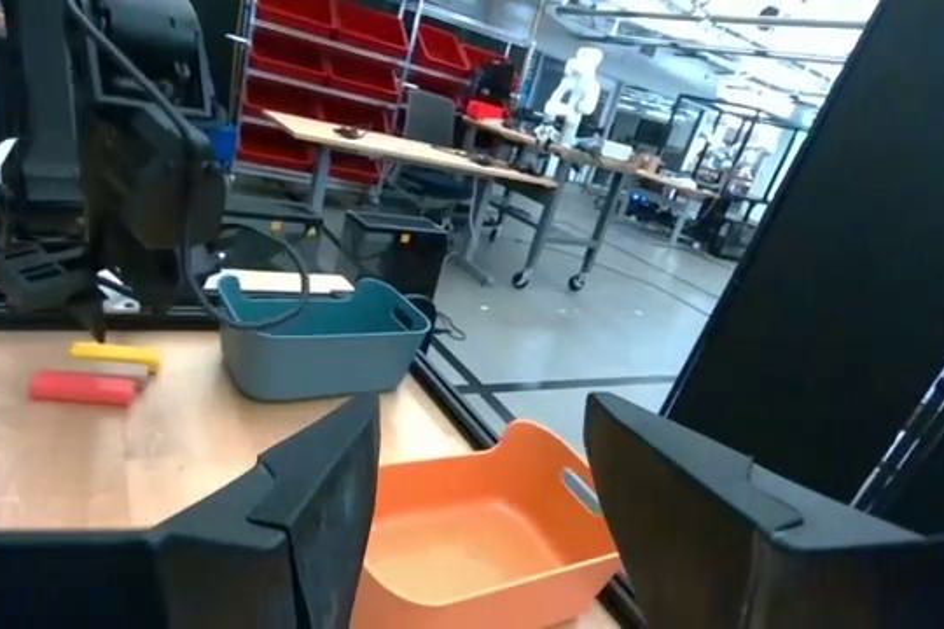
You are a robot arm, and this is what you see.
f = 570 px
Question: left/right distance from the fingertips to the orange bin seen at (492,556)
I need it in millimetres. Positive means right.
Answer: 37

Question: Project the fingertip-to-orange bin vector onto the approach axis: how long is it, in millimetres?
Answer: 237

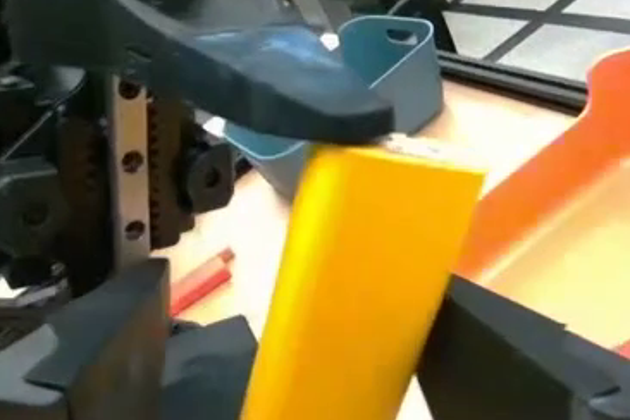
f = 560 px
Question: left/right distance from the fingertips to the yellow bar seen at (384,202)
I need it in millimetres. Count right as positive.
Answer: 10

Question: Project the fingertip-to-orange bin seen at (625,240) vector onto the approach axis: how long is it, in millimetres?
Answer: 204

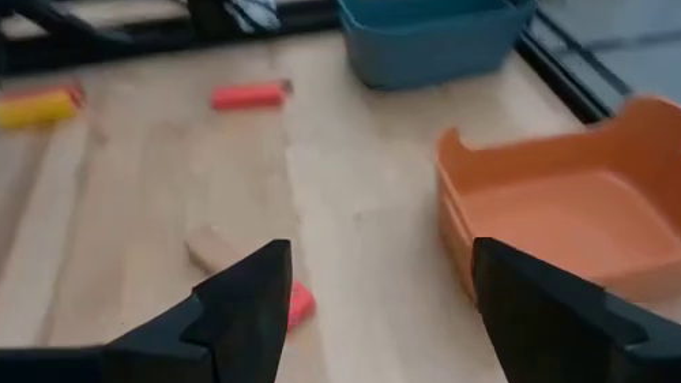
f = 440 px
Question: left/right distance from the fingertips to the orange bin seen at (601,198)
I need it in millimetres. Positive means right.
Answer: 205

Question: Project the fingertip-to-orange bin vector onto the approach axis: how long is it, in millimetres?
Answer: 245

